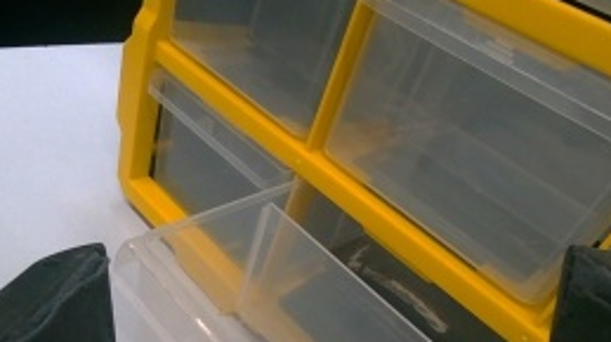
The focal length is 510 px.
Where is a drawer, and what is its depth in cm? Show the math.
Position in the image: (506, 145)
Edge pixels: (441, 239), (537, 44)
Size in the image = sqrt((537 - 441)**2 + (239 - 44)**2) = 217 px
Physical size ~ 7.9 cm
Depth = focal length * physical size / size in the image = 510 * 7.9 / 217 = 18.6 cm
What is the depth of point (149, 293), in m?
0.181
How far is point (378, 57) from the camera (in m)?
0.205
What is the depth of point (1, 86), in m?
0.428
